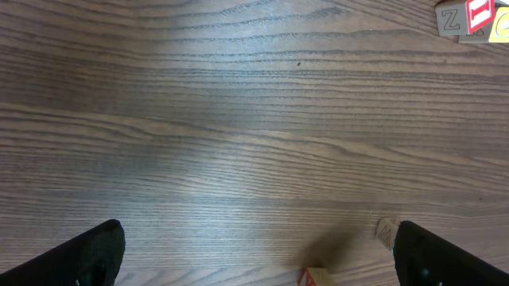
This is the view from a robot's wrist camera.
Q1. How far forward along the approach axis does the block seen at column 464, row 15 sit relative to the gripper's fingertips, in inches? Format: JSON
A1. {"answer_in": 7.3}

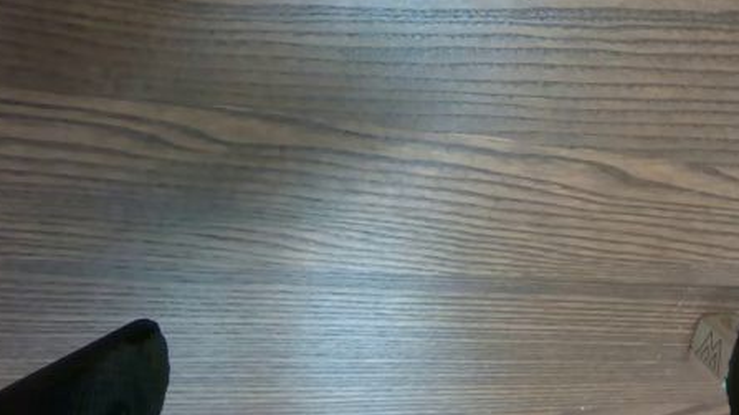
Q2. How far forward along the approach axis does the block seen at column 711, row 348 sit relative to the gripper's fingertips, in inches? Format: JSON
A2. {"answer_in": 6.8}

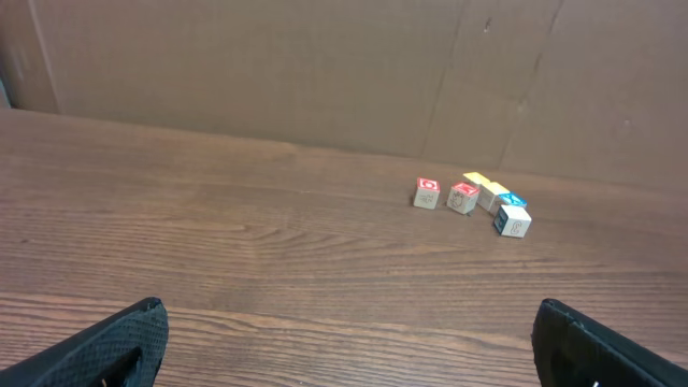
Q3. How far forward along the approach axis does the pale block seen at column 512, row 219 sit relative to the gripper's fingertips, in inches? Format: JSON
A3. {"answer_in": 12.1}

